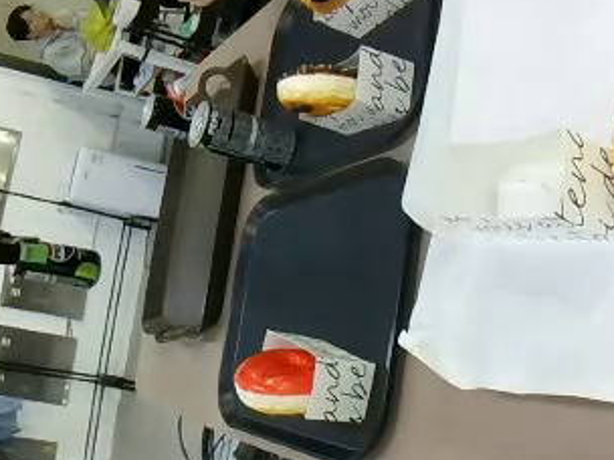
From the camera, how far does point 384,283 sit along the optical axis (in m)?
0.610

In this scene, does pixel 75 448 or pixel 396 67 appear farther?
pixel 75 448

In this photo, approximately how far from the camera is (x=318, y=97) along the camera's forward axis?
24.62 inches

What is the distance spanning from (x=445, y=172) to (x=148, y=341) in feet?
2.586

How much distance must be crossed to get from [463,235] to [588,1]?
178 mm

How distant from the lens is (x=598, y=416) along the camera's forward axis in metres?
0.386

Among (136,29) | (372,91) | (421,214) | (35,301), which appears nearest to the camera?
(421,214)

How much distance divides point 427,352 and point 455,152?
0.133 m

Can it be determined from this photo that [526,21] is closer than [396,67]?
Yes

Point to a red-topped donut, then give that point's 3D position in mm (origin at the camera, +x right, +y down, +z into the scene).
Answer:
[281,382], at (-20, 123, 583)

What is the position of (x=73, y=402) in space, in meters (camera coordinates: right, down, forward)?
(-1.379, 1.011, 4.087)

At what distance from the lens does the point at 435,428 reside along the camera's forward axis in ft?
1.672

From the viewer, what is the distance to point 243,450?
3.407 ft

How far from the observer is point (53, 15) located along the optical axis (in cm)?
382.0

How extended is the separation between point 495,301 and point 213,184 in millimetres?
647

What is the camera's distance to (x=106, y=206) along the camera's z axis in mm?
4153

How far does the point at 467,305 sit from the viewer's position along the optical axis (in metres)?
0.465

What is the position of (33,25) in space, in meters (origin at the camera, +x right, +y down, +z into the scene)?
(-1.434, -1.111, 3.602)
